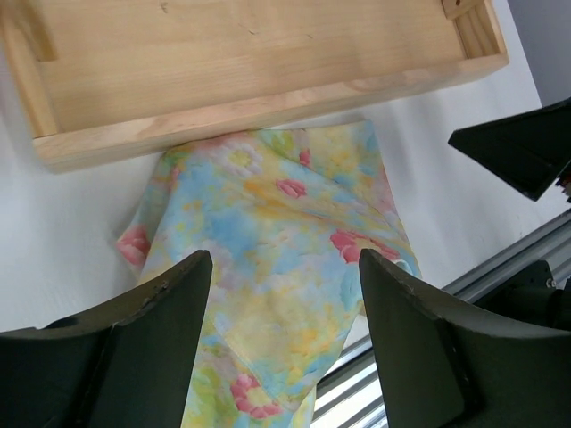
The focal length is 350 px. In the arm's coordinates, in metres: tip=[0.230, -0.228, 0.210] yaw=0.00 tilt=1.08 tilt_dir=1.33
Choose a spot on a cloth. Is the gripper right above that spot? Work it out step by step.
Cloth: at (284, 207)
Spot straight below the gripper: (222, 258)
Offset right in the picture: about 0.052 m
Offset up in the picture: about 0.042 m
Picture right, in the arm's axes = (cos(yaw), sin(yaw)) = (cos(0.00), sin(0.00)) = (1.000, 0.000)
Picture up, in the arm's axes = (-sin(yaw), cos(yaw)) = (0.000, 1.000)
Move = offset right * picture right + offset up * picture up = 0.052 * (1.000, 0.000) + 0.042 * (0.000, 1.000) = (0.052, 0.042) m
New position = tip + move = (0.230, -0.228) + (0.052, 0.042) = (0.282, -0.186) m
Length of the move = sqrt(0.052^2 + 0.042^2) = 0.067 m
Lined up (within 0.02 m)? 0.067 >= 0.02, so no
